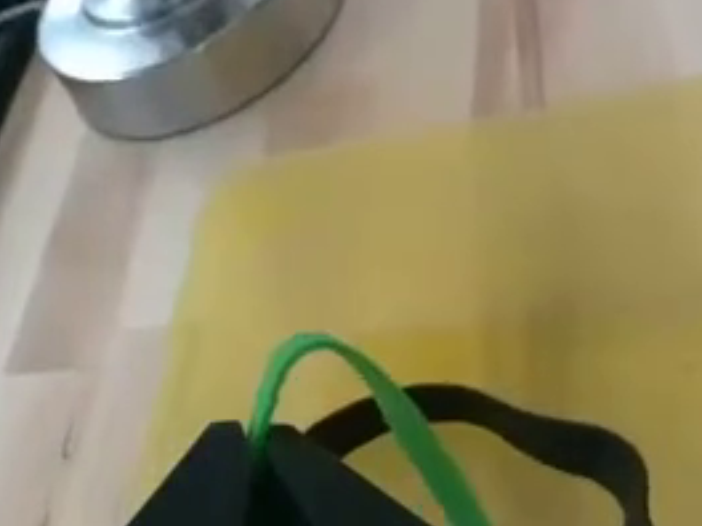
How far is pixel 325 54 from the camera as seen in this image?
336 mm

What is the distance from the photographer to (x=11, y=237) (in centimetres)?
33.3

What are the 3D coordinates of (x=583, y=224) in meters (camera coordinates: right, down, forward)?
(0.051, -0.008, 0.211)

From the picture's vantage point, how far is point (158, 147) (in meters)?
0.337

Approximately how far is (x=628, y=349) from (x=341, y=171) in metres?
0.083

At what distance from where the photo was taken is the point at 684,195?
197mm

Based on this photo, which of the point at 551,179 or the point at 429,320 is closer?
the point at 551,179

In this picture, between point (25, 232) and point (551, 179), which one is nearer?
point (551, 179)

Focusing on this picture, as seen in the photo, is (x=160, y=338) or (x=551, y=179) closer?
(x=551, y=179)

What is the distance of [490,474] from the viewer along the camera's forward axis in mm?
217

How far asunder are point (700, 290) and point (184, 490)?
0.584 feet

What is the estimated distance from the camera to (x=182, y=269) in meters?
0.292

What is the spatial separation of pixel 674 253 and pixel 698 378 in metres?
0.029

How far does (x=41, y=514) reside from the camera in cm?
24.8

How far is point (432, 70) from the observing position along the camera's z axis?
311mm

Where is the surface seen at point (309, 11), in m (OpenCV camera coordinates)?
(-0.017, -0.095, 0.335)

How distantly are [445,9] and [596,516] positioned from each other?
0.194 metres
